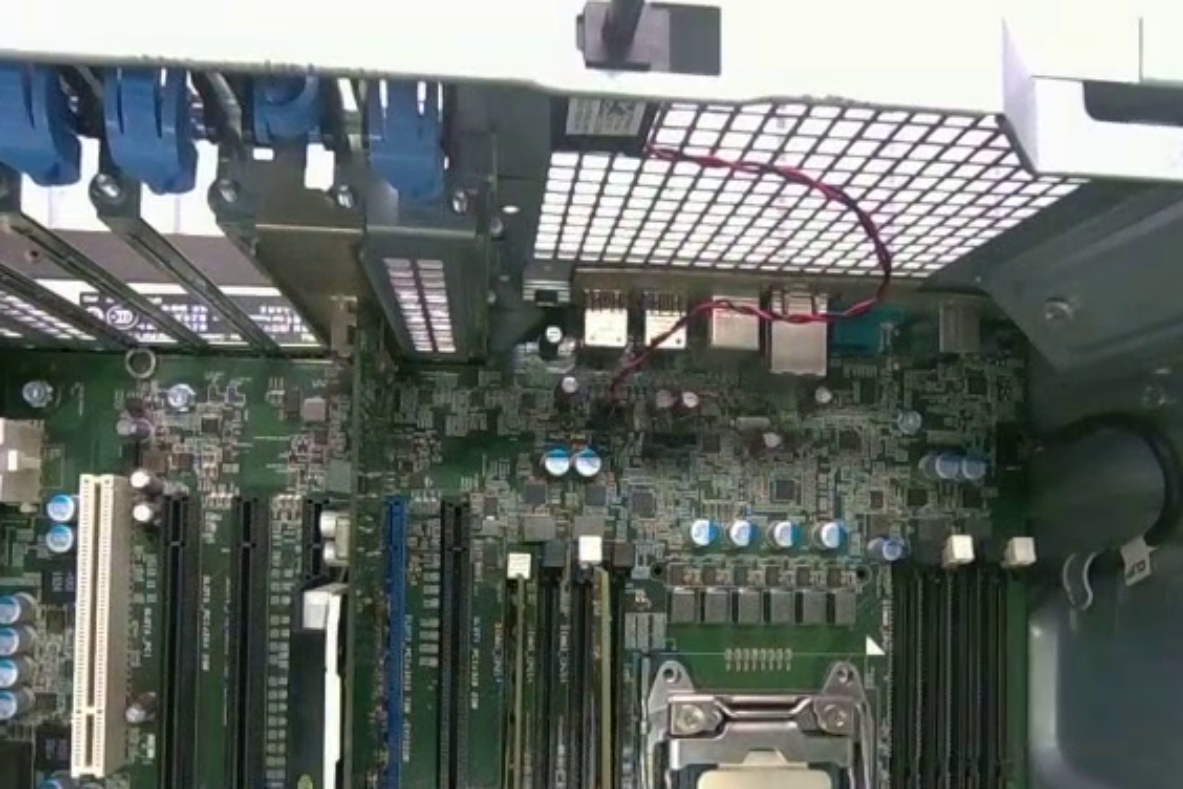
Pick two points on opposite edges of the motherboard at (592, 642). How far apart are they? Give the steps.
True span ≈ 30.9 cm
Edge pixels: (23, 680), (1017, 614)
Span in pixels = √((1017 − 23)² + (680 − 614)²) = 996 px
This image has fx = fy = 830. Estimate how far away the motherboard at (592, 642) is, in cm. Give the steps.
Distance = focal length × true span / span in pixels = 830 × 30.9 / 996 = 25.8 cm
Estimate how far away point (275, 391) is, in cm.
25.4
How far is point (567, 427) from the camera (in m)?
0.261
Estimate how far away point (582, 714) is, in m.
0.256
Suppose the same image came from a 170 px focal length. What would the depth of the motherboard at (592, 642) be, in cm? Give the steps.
Distance = focal length × true span / span in pixels = 170 × 30.9 / 996 = 5.3 cm
